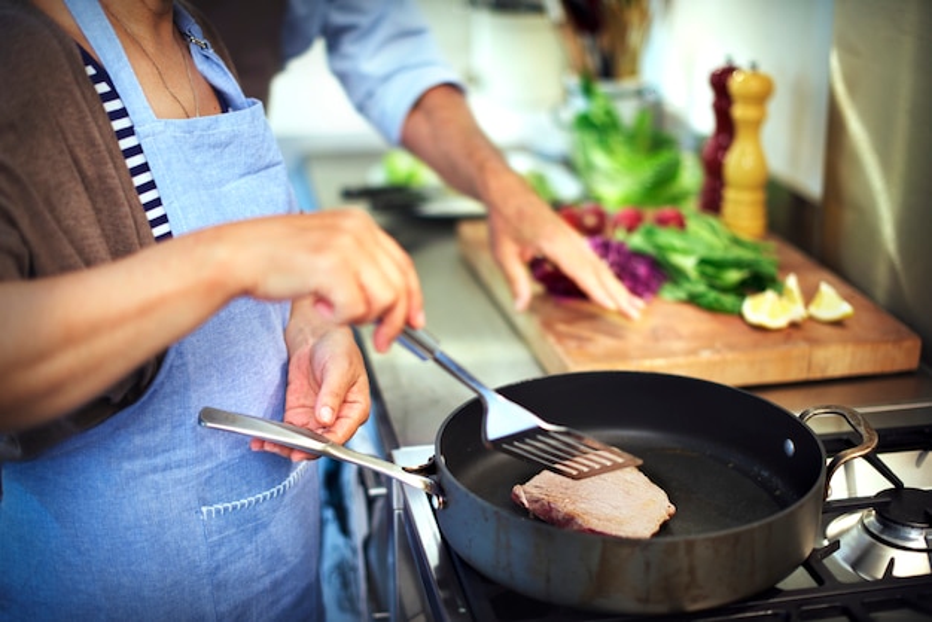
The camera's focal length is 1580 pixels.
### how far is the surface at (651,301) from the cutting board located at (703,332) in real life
0.3 feet

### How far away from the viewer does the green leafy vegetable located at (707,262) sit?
5.3 feet

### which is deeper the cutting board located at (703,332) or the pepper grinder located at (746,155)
the pepper grinder

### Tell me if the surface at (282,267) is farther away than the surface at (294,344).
no

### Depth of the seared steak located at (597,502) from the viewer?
3.9 feet

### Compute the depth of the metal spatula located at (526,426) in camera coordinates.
4.0 feet

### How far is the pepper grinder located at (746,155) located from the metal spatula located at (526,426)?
2.2 feet

